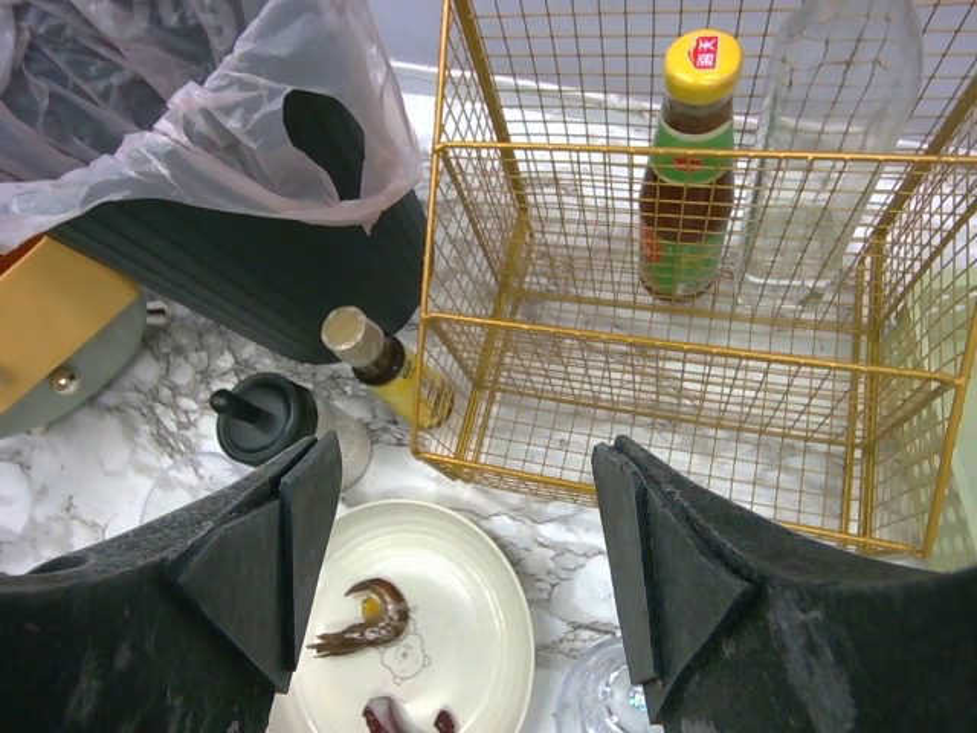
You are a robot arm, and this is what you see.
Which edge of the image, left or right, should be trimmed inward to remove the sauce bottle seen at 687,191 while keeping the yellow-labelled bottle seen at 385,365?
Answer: Right
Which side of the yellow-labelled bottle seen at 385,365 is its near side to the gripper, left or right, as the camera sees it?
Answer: Right
